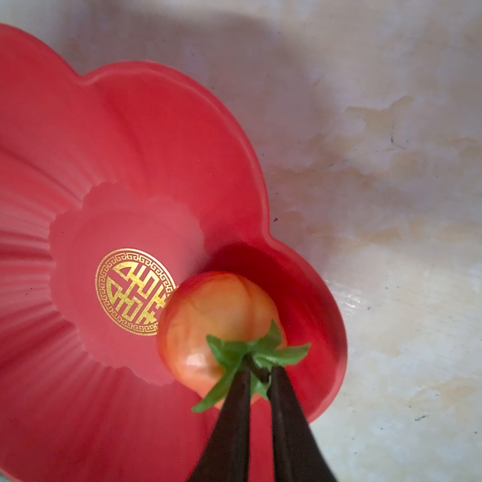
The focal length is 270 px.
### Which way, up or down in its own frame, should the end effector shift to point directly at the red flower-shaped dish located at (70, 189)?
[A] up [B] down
A

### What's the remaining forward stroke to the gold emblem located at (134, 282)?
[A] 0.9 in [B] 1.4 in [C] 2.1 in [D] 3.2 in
D

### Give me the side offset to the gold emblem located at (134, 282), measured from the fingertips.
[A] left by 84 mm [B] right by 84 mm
A

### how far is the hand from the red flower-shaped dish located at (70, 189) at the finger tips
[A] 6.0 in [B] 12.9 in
A

